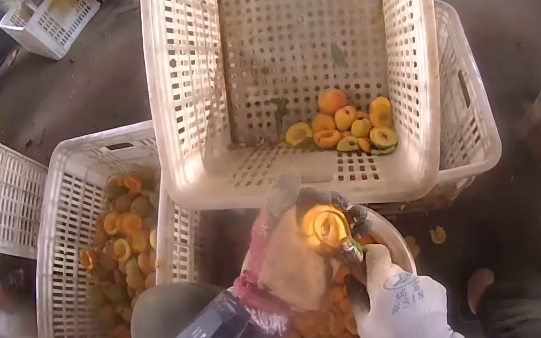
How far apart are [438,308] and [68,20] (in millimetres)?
1569

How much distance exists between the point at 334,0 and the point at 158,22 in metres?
0.341

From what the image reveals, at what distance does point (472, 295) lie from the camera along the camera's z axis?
52.0 cm

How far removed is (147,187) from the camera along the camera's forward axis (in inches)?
29.57

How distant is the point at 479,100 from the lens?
44.6 centimetres

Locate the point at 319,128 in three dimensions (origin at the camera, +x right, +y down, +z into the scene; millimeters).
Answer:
(90, -75, 605)

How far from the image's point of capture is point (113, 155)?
681 mm

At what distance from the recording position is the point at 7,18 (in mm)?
1123

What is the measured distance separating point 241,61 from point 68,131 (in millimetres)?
782

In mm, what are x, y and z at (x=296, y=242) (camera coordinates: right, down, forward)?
(22, 64, 284)

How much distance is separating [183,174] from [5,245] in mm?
657

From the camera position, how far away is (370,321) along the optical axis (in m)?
0.252

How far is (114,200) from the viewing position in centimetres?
76.4

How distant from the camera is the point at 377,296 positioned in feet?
0.835

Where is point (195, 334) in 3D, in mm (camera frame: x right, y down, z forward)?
(-65, 137, 249)

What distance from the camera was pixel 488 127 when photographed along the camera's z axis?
42.4 centimetres
